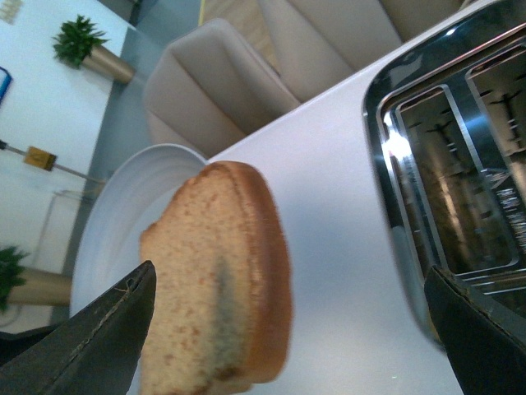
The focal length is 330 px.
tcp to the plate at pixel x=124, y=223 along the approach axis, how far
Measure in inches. 6.8 in forward.
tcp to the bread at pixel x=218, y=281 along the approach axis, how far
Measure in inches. 1.2 in forward.
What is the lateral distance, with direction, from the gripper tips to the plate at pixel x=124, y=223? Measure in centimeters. 13.5 cm left, approximately.
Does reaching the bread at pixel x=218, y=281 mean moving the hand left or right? The bread at pixel x=218, y=281? left.
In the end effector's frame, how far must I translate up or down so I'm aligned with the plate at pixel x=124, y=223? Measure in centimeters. It's 9.7 cm down.
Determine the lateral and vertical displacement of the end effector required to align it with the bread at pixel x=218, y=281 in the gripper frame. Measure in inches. You'd move 1.1 in left and 1.2 in down.
